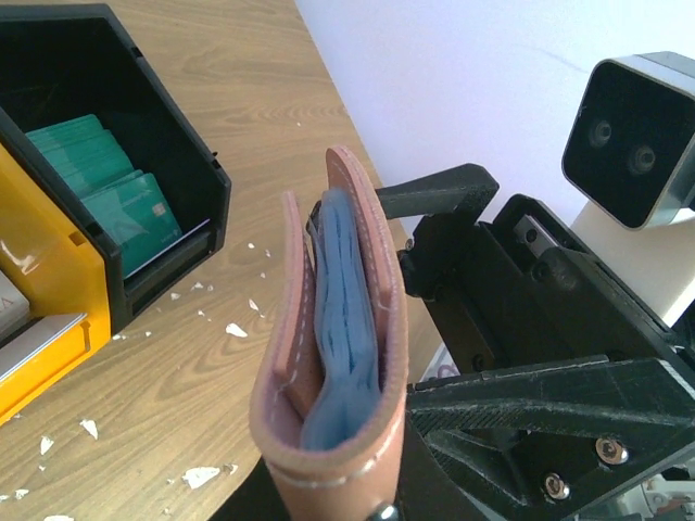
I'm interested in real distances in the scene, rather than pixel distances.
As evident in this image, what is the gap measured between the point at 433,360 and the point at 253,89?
0.46 m

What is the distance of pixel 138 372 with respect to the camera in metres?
0.30

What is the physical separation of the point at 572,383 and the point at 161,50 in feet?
1.50

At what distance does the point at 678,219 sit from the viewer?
12.7 cm

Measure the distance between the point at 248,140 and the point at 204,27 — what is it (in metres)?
0.14

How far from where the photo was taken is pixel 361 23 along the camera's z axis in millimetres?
689

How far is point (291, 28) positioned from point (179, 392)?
55.8cm

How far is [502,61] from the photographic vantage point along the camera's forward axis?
0.62 metres

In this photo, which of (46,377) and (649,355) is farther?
(46,377)

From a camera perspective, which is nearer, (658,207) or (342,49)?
(658,207)

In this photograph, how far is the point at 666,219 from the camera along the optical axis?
0.417 ft

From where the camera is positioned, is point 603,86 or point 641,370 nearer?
point 641,370

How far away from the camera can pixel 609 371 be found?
107 millimetres

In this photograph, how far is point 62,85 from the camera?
1.005 ft

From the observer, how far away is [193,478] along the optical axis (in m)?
0.30

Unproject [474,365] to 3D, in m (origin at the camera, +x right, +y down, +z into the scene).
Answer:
(0.052, 0.040, 0.172)

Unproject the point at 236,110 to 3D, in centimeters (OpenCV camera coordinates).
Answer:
(-12.3, -17.3, 47.4)

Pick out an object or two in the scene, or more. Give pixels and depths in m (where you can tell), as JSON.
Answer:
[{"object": "black bin", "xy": [164, 121], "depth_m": 0.301}, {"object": "card holder", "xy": [338, 359]}]
